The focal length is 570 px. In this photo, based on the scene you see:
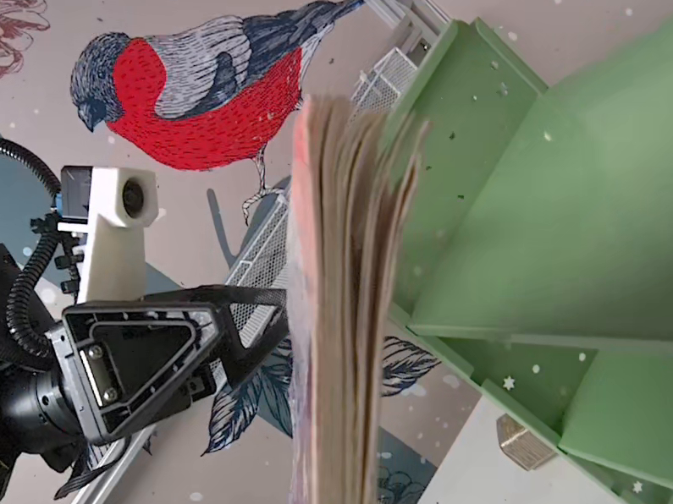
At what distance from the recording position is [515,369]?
0.421 m

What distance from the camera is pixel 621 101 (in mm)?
324

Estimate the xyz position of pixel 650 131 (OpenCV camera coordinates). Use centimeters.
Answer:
(14.8, -5.1, 28.1)

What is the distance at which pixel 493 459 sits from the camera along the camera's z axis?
67.0 centimetres

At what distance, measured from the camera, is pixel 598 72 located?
0.377 meters

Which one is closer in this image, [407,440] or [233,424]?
[233,424]

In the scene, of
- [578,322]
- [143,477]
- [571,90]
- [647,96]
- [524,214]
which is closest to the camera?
[578,322]

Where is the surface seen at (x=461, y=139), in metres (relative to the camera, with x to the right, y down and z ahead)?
(0.090, -0.072, 0.426)

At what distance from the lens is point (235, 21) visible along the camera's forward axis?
794mm

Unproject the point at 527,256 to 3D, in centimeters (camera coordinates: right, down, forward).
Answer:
(10.0, 0.4, 30.3)

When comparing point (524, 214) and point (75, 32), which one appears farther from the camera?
point (75, 32)

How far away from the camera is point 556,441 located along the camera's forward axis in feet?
1.359

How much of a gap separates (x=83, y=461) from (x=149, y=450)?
1.251 ft

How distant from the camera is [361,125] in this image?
9.3 cm

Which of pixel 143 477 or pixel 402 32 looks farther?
pixel 402 32

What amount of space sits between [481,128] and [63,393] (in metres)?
0.327

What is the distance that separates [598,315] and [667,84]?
0.437 feet

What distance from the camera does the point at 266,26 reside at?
80.3 centimetres

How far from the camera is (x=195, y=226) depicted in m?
0.763

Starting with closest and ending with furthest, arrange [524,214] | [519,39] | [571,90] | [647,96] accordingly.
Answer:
[647,96]
[524,214]
[571,90]
[519,39]

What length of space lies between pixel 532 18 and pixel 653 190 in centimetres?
56.0

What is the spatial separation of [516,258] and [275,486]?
0.573m

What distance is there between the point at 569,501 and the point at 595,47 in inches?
19.34
